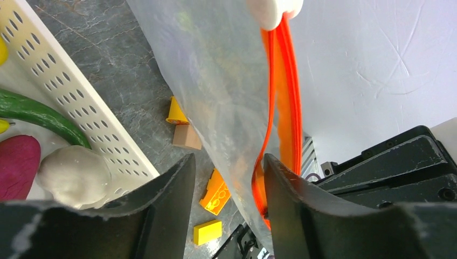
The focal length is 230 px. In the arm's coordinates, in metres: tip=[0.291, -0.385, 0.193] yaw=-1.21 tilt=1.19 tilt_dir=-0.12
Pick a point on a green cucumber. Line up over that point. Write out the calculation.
Green cucumber: at (37, 110)
Where the gripper would land: (149, 157)
Offset right in the image ≈ -0.073 m
Offset up in the image ≈ 0.041 m
Image right, in the arm's axes = (cos(yaw), sin(yaw)) = (cos(-1.21), sin(-1.21)) = (0.353, -0.936)
Image up, in the arm's axes = (-sin(yaw), cos(yaw)) = (0.936, 0.353)
Move = offset right × image right + offset up × image up = -0.073 × (0.353, -0.936) + 0.041 × (0.936, 0.353) = (0.013, 0.083) m
New position = tip + move = (0.291, -0.385) + (0.013, 0.083) = (0.304, -0.302) m
Distance to move = √(0.013² + 0.083²) = 0.084 m
Already lined up (within 0.02 m)? 0.084 ≥ 0.02, so no
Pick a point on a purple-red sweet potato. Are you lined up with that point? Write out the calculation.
Purple-red sweet potato: at (16, 164)
Where the gripper would land: (149, 157)
Offset right in the image ≈ -0.085 m
Offset up in the image ≈ -0.003 m
Image right, in the arm's axes = (cos(yaw), sin(yaw)) = (cos(-1.21), sin(-1.21)) = (0.353, -0.936)
Image up, in the arm's axes = (-sin(yaw), cos(yaw)) = (0.936, 0.353)
Move = offset right × image right + offset up × image up = -0.085 × (0.353, -0.936) + (-0.003) × (0.936, 0.353) = (-0.033, 0.079) m
New position = tip + move = (0.291, -0.385) + (-0.033, 0.079) = (0.258, -0.306) m
Distance to move = √((-0.033)² + 0.079²) = 0.086 m
Lined up (within 0.02 m)? 0.086 ≥ 0.02, so no
